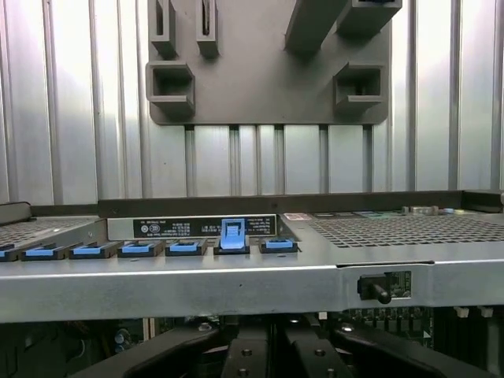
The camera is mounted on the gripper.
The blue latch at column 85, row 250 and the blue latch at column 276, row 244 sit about 80 mm from each other.
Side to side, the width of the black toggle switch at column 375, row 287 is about 12 mm.
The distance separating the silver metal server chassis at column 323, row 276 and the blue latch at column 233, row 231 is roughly 51 mm.
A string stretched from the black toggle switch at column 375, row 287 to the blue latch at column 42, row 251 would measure 133 mm.
